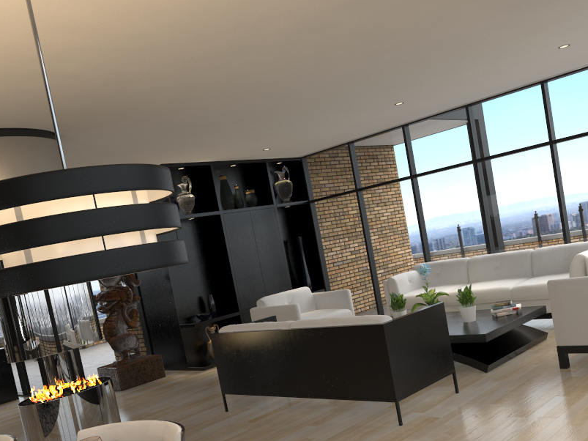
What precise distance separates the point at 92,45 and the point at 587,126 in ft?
18.3

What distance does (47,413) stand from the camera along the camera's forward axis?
5.19m

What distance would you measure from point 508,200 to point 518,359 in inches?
109

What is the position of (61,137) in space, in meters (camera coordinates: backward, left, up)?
(-6.03, 2.08, 0.73)

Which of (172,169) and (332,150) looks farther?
(332,150)

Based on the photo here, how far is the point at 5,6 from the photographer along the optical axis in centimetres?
320

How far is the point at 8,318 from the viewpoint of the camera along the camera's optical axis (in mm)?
5206

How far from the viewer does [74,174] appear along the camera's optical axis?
1.52m

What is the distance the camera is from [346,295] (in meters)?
7.97

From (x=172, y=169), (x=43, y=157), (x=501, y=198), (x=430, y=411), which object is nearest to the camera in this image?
(x=430, y=411)

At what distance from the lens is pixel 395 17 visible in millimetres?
4375

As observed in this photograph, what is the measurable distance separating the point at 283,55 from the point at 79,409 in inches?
129

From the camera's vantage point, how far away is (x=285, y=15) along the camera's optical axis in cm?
396

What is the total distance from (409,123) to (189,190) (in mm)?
3154

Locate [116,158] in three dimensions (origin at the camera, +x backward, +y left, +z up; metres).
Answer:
(-7.56, 2.01, 0.69)

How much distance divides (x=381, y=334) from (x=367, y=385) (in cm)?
44

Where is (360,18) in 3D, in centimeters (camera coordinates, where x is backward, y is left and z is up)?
(-427, -43, 127)

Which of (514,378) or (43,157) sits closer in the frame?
(514,378)

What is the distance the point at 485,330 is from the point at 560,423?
1790 mm

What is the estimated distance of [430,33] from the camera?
487 cm

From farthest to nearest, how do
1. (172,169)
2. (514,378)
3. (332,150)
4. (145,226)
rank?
(332,150) > (172,169) > (514,378) > (145,226)

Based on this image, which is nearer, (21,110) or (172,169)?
(21,110)

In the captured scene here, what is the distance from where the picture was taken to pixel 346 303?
314 inches
